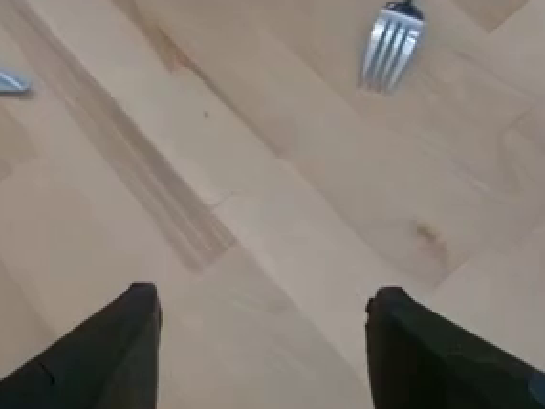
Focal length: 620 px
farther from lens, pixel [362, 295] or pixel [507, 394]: Pixel [362, 295]
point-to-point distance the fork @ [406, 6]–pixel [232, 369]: 21.4cm
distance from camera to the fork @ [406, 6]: 34.3cm
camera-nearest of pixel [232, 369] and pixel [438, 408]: Pixel [438, 408]
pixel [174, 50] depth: 33.2cm
